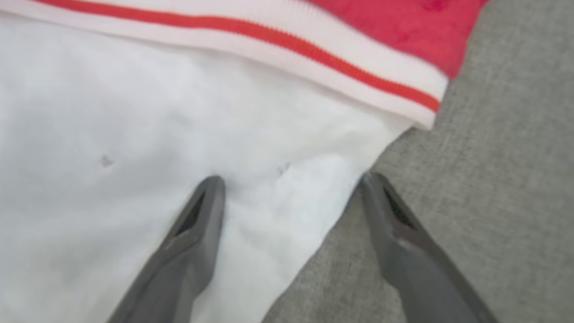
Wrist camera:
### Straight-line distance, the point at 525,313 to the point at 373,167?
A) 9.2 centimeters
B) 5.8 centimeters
B) 5.8 centimeters

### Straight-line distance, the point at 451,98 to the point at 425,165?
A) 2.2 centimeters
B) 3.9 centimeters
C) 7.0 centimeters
A) 2.2 centimeters

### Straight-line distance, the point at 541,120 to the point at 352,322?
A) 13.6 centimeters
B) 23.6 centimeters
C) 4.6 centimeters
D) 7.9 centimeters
D) 7.9 centimeters

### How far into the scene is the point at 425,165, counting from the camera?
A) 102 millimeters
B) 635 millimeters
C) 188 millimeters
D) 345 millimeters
A) 102 millimeters

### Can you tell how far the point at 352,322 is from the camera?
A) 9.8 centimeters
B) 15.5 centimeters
A) 9.8 centimeters

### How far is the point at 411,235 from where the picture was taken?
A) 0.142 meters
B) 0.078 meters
B) 0.078 meters

